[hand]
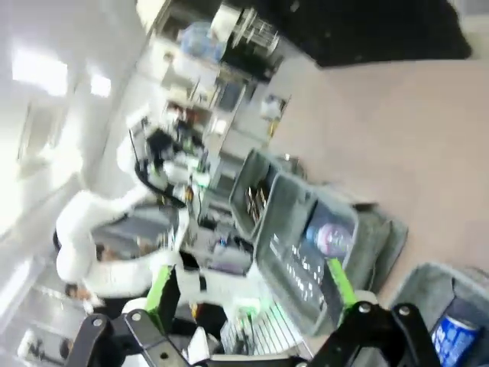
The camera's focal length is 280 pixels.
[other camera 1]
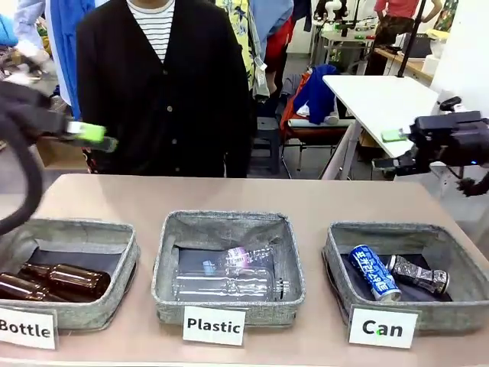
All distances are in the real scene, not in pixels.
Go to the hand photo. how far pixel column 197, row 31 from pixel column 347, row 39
399.7 centimeters
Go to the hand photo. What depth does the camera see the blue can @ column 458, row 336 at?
22.5 centimeters
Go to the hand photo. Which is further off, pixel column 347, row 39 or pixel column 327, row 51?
pixel column 327, row 51
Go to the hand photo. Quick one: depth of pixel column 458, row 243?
28.2 centimeters
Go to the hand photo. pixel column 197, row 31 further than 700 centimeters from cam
no
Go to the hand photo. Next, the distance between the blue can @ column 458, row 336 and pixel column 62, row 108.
408.3 centimeters
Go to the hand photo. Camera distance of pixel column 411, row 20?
34.5 centimeters
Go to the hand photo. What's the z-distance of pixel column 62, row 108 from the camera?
302.0 centimeters
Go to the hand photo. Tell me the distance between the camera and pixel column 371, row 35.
47.6 centimeters
